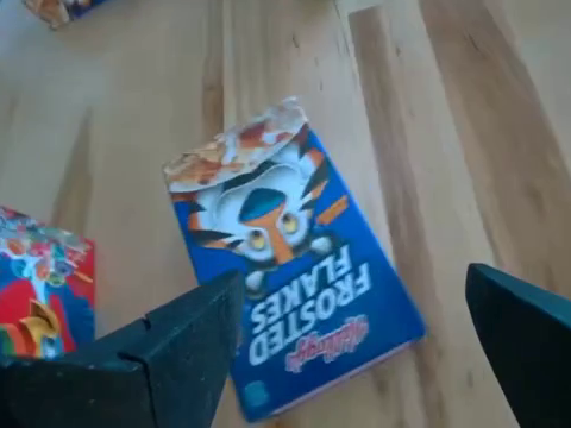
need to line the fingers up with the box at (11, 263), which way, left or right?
Easy: left.
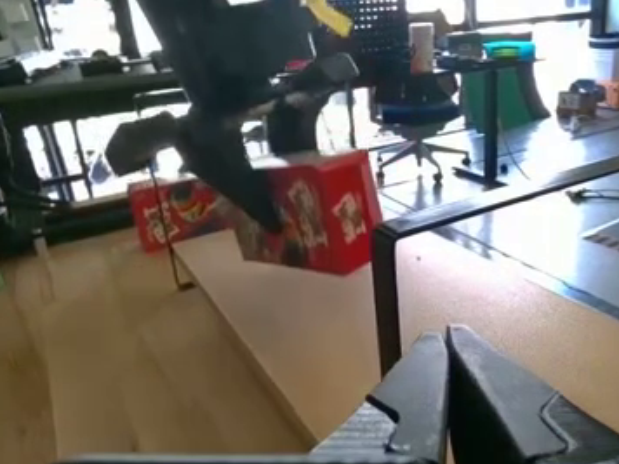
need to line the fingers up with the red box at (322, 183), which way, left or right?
Easy: left.
